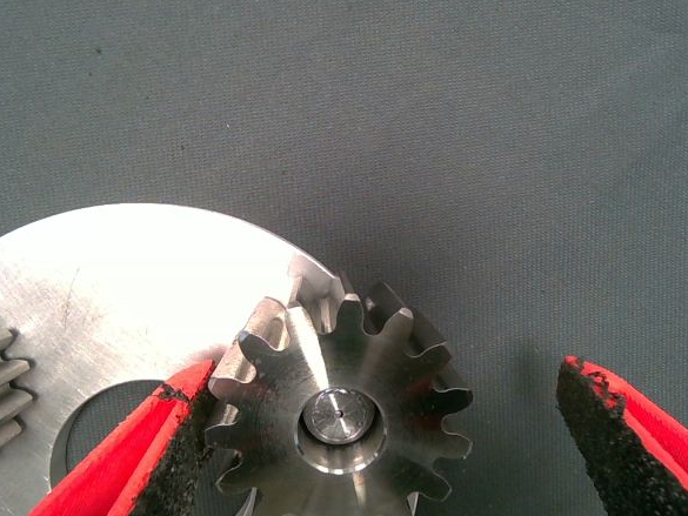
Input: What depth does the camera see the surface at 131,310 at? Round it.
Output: 4 inches.
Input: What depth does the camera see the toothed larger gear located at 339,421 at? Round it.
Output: 3 inches.
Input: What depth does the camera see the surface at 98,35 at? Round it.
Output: 4 inches.
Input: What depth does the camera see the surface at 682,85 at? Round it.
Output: 5 inches.
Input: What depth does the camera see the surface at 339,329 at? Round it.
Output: 3 inches.
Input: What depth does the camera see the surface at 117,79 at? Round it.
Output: 4 inches.
